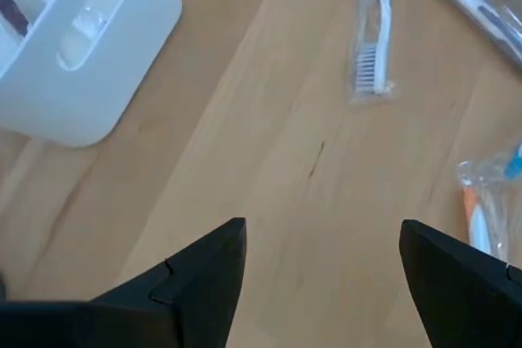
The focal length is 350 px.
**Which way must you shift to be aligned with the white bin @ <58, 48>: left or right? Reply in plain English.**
Left.

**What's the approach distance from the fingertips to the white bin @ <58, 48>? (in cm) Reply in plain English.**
Something like 6cm.

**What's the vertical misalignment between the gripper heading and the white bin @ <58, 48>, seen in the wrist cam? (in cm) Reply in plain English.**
5cm up in the wrist view.

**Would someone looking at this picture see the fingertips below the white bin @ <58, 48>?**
Yes.

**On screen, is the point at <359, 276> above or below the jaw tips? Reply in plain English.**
In the 2D image, the point at <359, 276> is below the jaw tips.

